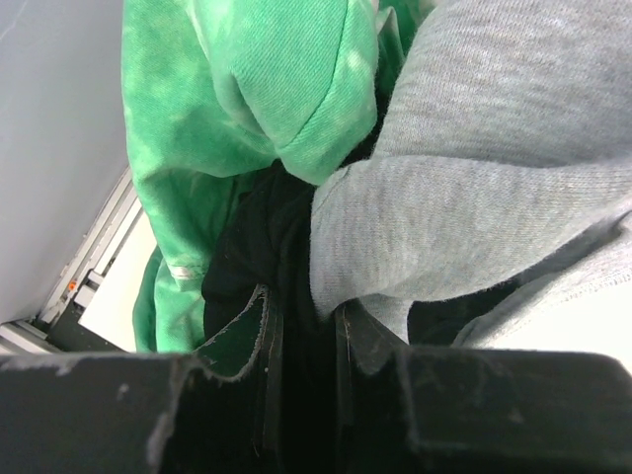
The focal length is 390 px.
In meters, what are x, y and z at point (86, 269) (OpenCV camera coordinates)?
(-0.256, 0.033, 0.426)

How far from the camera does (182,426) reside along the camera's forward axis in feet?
0.116

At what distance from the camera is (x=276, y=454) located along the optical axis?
8.0 centimetres

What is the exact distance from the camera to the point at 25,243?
34.5cm

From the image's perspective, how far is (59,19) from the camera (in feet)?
0.838

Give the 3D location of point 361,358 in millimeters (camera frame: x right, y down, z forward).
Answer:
(8, 22, 72)

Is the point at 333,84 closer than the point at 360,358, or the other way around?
the point at 360,358

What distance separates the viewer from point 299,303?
0.126 m

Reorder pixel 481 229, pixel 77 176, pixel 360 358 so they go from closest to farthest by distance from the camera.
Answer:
pixel 360 358, pixel 481 229, pixel 77 176

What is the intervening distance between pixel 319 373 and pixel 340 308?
0.078ft

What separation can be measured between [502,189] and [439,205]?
17mm

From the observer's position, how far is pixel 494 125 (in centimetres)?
11.5

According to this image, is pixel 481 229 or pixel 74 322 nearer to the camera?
pixel 481 229

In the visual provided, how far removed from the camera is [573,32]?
110 millimetres

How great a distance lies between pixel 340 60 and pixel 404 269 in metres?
0.064

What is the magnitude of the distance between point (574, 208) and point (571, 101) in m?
0.036

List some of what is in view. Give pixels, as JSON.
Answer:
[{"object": "green tie-dye garment", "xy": [247, 110]}]

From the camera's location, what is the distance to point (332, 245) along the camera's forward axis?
0.403 ft
